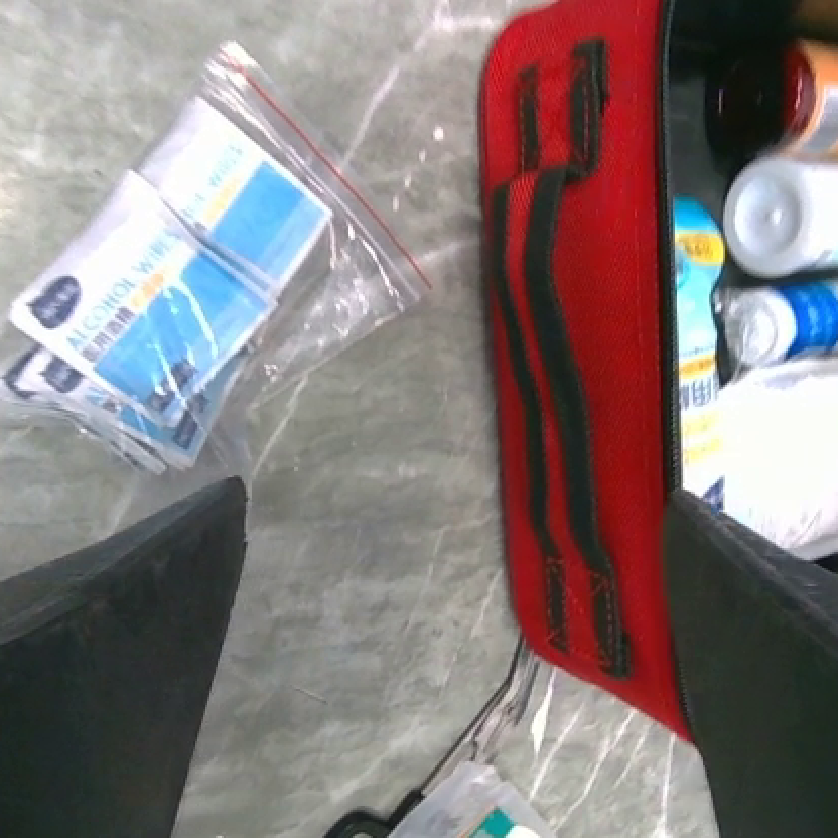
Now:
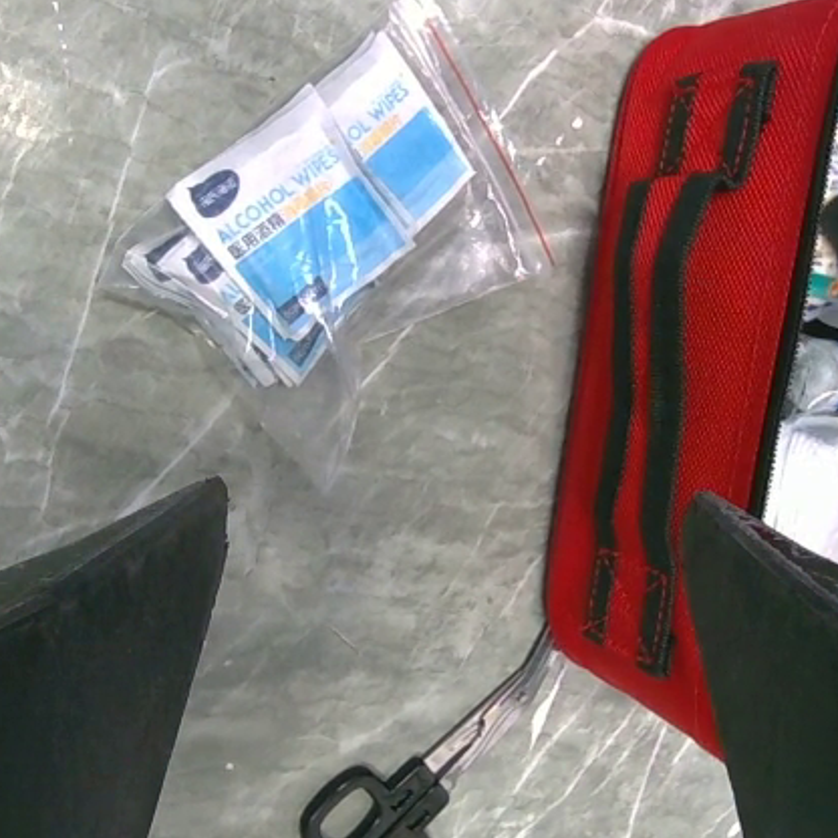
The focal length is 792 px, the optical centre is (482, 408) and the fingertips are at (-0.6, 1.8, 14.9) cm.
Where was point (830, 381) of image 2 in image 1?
[770, 332]
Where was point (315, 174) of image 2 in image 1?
[157, 258]
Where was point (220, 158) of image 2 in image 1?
[53, 267]
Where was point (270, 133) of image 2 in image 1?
[100, 230]
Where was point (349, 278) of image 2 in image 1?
[209, 356]
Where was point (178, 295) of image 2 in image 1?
[44, 408]
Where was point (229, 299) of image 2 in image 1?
[95, 401]
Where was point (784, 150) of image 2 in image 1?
[627, 126]
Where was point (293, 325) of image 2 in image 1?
[165, 412]
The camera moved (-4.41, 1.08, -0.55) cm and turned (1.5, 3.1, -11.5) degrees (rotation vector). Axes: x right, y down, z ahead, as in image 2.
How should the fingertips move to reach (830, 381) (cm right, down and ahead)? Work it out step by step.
Match in image 1: (770, 332)
Lens distortion: small
Without the rotation = (770, 332) rotated by (-1.5, -3.1, 11.5) degrees = (729, 407)
Shift in x = 729 - 830 = -101 px
Pixels from centre = 729 - 482 = 247 px
Depth = (focal length * move right - pixels from centre * move ahead) / shift = (792 * (-4.41) - 247 * (-0.55)) / (-101) = (-3492.72 - (-135.85)) / (-101) = -3356.87 / (-101) = 33.2 cm
Right of the camera = (x - centre x) * depth / focal length = (830 - 482) * 33.2 / 792 = 14.6 cm
Down from the camera = (y - centre y) * depth / focal length = (381 - 408) * 33.2 / 792 = -1.1 cm
From the fingertips = (right, down, depth) - fingertips = (14.6, -1.1, 33.2) - (-0.6, 1.8, 14.9) = (15.2, -2.9, 18.3) cm
If I closed now, would that point be between the fingertips? no
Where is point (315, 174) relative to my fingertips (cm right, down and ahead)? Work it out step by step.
Match in image 1: (157, 258)
Lens distortion: small
Without the rotation = (157, 258) rotated by (-1.5, -3.1, 11.5) degrees = (143, 209)
Shift in x = 143 - 315 = -172 px
Pixels from centre = 143 - 482 = -339 px
Depth = (focal length * move right - pixels from centre * move ahead) / shift = (792 * (-4.41) - (-339) * (-0.55)) / (-172) = (-3492.72 - 186.45) / (-172) = -3679.17 / (-172) = 21.4 cm
Right of the camera = (x - centre x) * depth / focal length = (315 - 482) * 21.4 / 792 = -4.5 cm
Down from the camera = (y - centre y) * depth / focal length = (174 - 408) * 21.4 / 792 = -6.3 cm
From the fingertips = (right, down, depth) - fingertips = (-4.5, -6.3, 21.4) - (-0.6, 1.8, 14.9) = (-3.9, -8.1, 6.5) cm
If I closed now, would that point be between the fingertips? no
